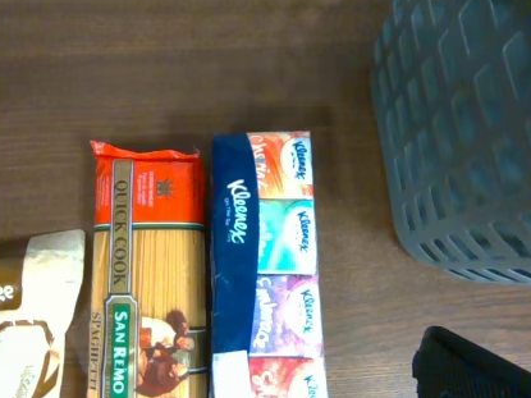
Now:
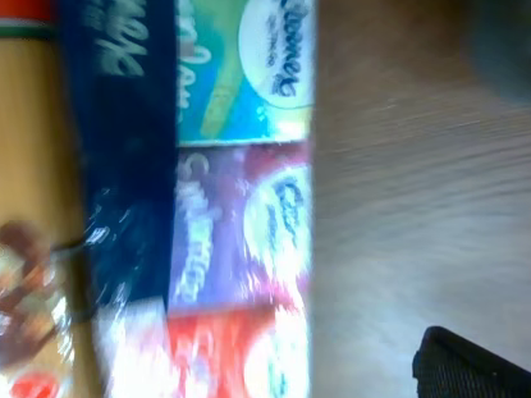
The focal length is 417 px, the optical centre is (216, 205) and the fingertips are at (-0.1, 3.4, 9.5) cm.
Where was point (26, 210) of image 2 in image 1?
[180, 306]
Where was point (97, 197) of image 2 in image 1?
[219, 293]
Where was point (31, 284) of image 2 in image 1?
[178, 345]
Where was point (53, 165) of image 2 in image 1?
[195, 286]
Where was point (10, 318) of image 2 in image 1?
[164, 364]
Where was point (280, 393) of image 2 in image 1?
out of view
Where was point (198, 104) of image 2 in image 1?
[267, 255]
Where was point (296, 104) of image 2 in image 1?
[308, 257]
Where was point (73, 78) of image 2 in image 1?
[215, 244]
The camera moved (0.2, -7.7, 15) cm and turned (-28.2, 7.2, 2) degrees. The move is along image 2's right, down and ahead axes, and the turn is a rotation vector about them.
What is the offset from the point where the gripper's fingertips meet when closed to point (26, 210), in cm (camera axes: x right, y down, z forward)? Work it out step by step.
Same point in image 1: (180, 306)
Lens distortion: small
Without the rotation = (180, 306) rotated by (28.2, -7.2, -2) degrees = (125, 98)
Parallax in y = 98 - 210 = -112 px
Pixels from centre = 98 - 205 = -107 px
Depth = (focal length * move down - pixels from centre * move ahead) / parallax = (417 * (-7.7) - (-107) * 15) / (-112) = (-3210.9 - (-1605)) / (-112) = -1605.9 / (-112) = 14.3 cm
Right of the camera = (x - centre x) * depth / focal length = (26 - 216) * 14.3 / 417 = -6.5 cm
Down from the camera = (y - centre y) * depth / focal length = (210 - 205) * 14.3 / 417 = 0.2 cm
From the fingertips = (right, down, depth) - fingertips = (-6.5, 0.2, 14.3) - (-0.1, 3.4, 9.5) = (-6.4, -3.2, 4.8) cm
Is that point where the fingertips would close? no
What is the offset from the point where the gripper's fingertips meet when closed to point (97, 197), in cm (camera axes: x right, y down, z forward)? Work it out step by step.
Same point in image 1: (219, 293)
Lens distortion: small
Without the rotation = (219, 293) rotated by (28.2, -7.2, -2) degrees = (164, 84)
Parallax in y = 84 - 197 = -113 px
Pixels from centre = 84 - 205 = -121 px
Depth = (focal length * move down - pixels from centre * move ahead) / parallax = (417 * (-7.7) - (-121) * 15) / (-113) = (-3210.9 - (-1815)) / (-113) = -1395.9 / (-113) = 12.4 cm
Right of the camera = (x - centre x) * depth / focal length = (97 - 216) * 12.4 / 417 = -3.5 cm
Down from the camera = (y - centre y) * depth / focal length = (197 - 205) * 12.4 / 417 = -0.2 cm
From the fingertips = (right, down, depth) - fingertips = (-3.5, -0.2, 12.4) - (-0.1, 3.4, 9.5) = (-3.4, -3.6, 2.9) cm
Is that point where the fingertips would close? no
